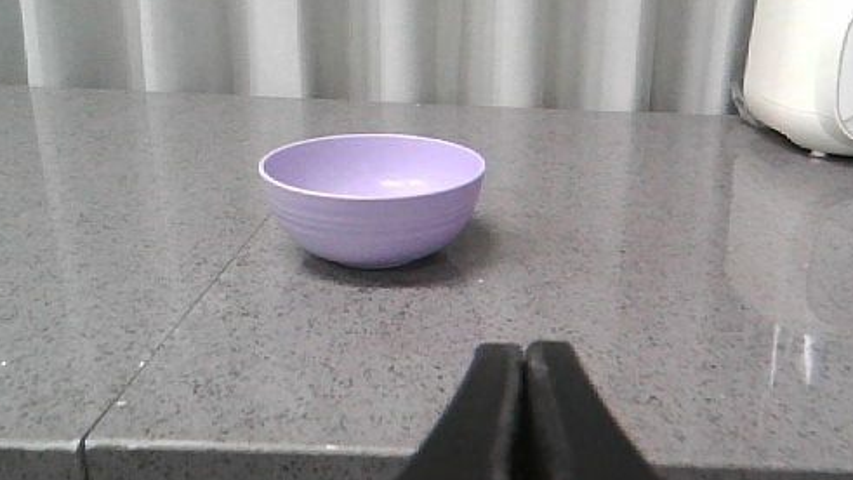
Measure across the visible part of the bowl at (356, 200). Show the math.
True size ~ 11.6 cm
Edges: (270, 200), (476, 200)
Size in the image = 476 - 270 = 206 px
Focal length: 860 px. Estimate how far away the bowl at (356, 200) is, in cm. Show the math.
Distance = focal length * true size / size in the image = 860 * 11.6 / 206 = 48.4 cm
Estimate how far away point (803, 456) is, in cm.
35.8
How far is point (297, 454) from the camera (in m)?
0.347
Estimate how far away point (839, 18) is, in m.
0.738
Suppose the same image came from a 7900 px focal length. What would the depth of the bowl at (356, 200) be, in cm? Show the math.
Distance = focal length * true size / size in the image = 7900 * 11.6 / 206 = 444.9 cm
